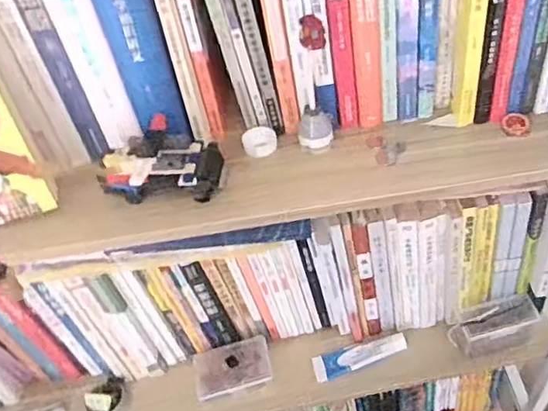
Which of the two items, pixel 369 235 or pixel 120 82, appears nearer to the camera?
pixel 120 82

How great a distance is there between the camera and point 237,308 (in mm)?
740

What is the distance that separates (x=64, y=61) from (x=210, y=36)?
111 mm

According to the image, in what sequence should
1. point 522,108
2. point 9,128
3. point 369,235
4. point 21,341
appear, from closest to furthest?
point 9,128 < point 522,108 < point 369,235 < point 21,341

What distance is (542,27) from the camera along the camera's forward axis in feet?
1.457

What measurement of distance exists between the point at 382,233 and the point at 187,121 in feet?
0.849

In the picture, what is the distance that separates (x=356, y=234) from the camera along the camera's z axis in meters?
0.629

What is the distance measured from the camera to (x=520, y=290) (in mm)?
697

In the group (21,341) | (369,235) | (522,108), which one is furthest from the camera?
(21,341)

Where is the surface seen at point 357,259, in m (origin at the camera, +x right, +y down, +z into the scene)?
(0.100, 0.064, 0.657)

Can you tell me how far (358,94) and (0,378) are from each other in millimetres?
561

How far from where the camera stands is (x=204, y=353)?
75.9 cm

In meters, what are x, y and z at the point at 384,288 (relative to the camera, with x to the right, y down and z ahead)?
(0.142, 0.106, 0.703)

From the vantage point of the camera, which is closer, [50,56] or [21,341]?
[50,56]

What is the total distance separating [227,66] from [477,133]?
0.774 feet

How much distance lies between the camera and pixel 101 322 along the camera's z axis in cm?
68.7

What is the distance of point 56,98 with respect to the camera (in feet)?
1.602

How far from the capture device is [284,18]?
0.451 m

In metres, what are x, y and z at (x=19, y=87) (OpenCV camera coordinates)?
(-0.195, -0.093, 0.479)

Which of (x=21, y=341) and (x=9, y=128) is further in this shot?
(x=21, y=341)

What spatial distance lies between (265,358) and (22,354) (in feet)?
0.968

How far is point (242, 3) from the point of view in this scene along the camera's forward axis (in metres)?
0.443

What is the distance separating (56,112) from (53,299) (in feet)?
0.827
